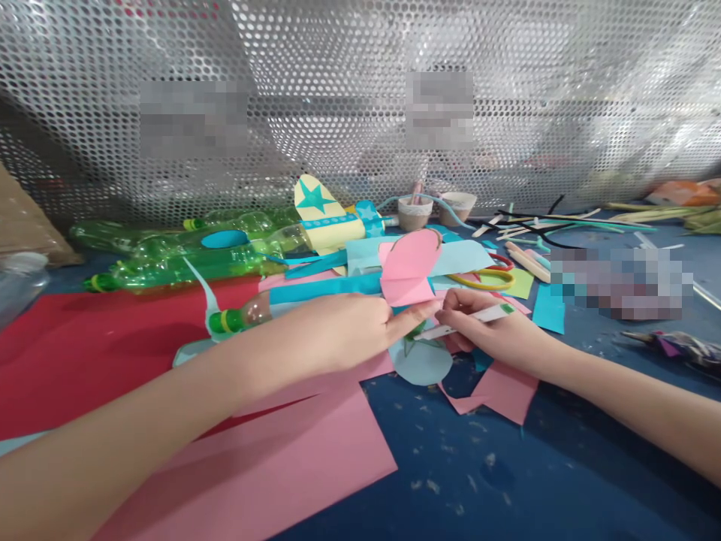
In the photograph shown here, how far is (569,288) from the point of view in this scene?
314 mm

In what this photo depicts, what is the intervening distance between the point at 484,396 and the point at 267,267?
0.344 metres

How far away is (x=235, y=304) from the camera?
0.275 meters

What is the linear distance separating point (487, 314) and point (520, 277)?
0.186m

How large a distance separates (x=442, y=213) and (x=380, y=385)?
449 mm

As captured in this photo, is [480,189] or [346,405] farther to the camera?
[480,189]

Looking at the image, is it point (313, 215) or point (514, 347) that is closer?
point (514, 347)

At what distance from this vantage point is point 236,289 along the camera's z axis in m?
0.323

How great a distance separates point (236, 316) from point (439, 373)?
0.205m

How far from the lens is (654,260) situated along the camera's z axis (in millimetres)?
316

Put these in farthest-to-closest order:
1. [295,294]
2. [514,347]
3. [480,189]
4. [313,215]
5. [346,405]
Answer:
[480,189] > [313,215] > [295,294] > [346,405] > [514,347]

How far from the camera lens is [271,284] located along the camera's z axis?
342 mm

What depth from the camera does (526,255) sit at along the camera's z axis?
1.180 feet

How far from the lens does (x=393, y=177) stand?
2.990ft

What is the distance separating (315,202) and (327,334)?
14.45 inches

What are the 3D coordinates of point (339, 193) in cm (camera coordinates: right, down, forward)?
(-7.8, -40.3, 94.9)

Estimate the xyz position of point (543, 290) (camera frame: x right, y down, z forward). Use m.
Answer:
(0.252, 0.036, 0.300)

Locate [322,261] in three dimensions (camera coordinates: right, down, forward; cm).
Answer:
(-5.9, -1.9, 39.0)

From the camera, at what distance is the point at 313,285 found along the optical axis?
238 mm

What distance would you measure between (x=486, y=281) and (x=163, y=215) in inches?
28.96

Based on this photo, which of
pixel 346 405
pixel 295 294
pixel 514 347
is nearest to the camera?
pixel 514 347

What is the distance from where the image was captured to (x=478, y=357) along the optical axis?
0.724 feet
